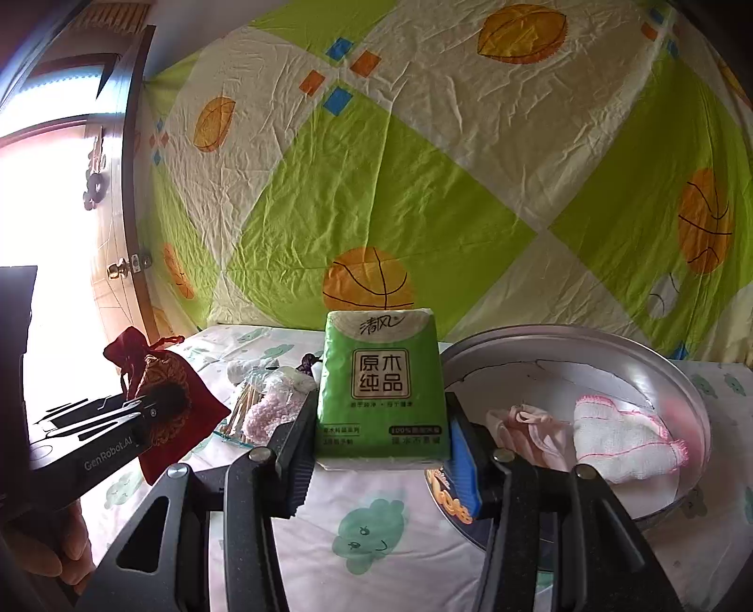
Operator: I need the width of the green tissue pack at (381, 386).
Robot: 4.7 cm
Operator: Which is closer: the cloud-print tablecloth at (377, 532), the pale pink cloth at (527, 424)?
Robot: the cloud-print tablecloth
